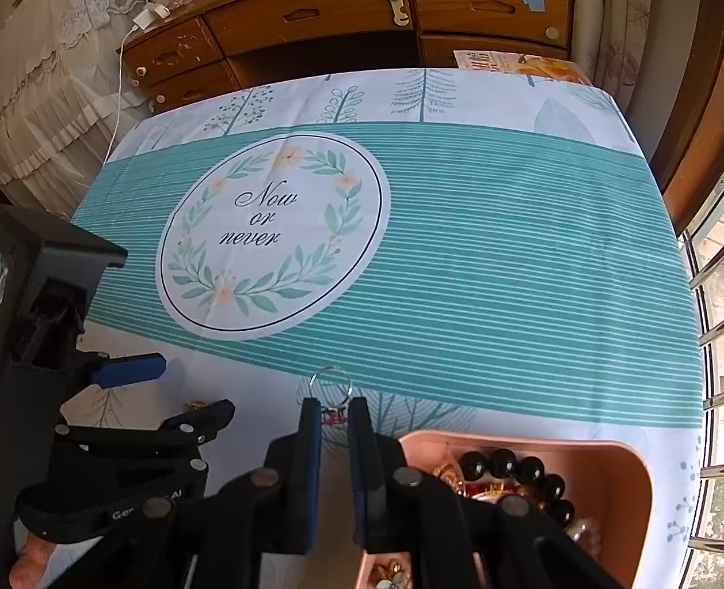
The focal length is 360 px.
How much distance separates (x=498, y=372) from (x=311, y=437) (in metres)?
0.12

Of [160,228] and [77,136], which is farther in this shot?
[77,136]

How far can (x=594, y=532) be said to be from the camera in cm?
12.0

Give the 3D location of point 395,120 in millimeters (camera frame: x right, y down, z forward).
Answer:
(33, -157, 291)

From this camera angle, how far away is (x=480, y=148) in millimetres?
257

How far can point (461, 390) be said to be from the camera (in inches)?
7.09

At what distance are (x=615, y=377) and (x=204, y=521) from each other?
21.1cm

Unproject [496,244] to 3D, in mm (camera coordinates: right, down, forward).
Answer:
(88, -33, 216)

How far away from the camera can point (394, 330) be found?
0.666ft

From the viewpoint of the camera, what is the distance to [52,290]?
0.07 metres

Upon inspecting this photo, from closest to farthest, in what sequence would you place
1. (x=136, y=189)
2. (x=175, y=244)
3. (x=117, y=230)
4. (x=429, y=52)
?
(x=175, y=244) < (x=117, y=230) < (x=136, y=189) < (x=429, y=52)

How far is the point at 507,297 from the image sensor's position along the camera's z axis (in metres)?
0.20

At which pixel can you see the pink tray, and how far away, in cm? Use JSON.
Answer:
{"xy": [620, 461], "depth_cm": 11.7}

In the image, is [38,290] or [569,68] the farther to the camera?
[569,68]

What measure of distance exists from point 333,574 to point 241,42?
1000 mm

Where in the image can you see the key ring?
(330,381)

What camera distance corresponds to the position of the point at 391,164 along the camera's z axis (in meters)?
0.27

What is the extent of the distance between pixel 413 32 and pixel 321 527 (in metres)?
0.85

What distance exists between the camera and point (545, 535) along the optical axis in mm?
54
